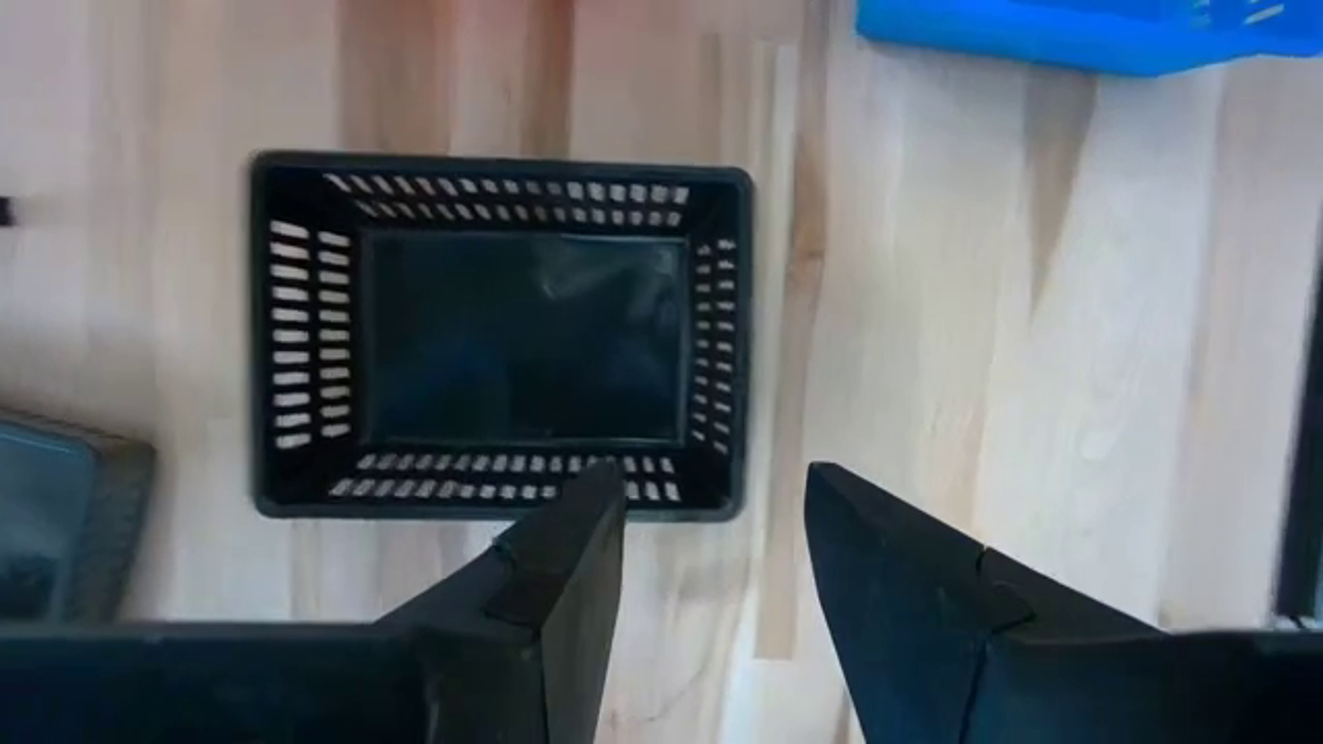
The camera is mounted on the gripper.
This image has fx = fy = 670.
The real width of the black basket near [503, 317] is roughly 15.6 cm.
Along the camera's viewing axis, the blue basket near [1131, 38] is 21.4 cm out.
